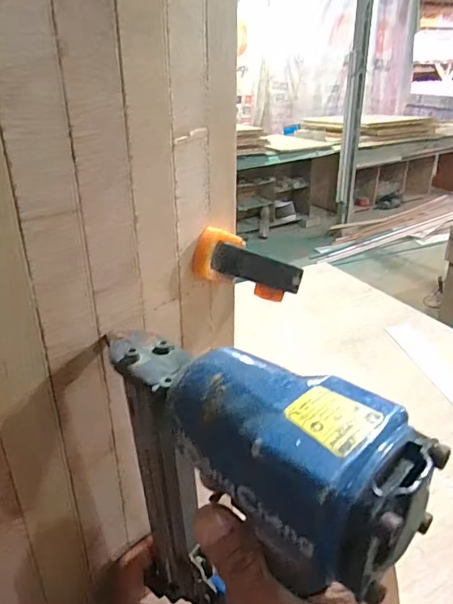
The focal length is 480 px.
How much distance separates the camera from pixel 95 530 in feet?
1.034

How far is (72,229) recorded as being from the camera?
0.233m

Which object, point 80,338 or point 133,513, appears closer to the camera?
point 80,338

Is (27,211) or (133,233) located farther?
(133,233)

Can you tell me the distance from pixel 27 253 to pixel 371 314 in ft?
4.953

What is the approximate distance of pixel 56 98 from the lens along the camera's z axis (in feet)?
0.679

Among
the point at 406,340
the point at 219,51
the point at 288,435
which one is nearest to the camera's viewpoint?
the point at 288,435

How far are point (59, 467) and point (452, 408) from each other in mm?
1076

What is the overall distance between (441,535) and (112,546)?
73.0 centimetres

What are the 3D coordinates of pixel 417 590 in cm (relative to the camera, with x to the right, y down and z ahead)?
(30.2, 45.5, 75.8)

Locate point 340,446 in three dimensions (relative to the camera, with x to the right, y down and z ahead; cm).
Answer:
(3.8, 4.8, 15.9)

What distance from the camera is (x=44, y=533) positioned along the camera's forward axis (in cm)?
28.6

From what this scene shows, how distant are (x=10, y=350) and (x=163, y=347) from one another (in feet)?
0.241

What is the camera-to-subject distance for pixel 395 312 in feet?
5.154

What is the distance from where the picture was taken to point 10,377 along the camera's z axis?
0.236 metres

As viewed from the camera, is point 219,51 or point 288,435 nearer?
point 288,435

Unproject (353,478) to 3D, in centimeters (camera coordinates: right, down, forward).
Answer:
(4.0, 5.5, 15.1)

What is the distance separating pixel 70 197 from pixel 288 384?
0.133 metres

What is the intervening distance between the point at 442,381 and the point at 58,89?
128.9cm

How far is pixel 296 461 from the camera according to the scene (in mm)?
157

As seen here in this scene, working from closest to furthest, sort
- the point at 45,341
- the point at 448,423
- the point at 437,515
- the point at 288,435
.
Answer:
the point at 288,435 < the point at 45,341 < the point at 437,515 < the point at 448,423

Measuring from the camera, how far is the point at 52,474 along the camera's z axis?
0.900ft

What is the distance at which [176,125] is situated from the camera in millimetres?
262
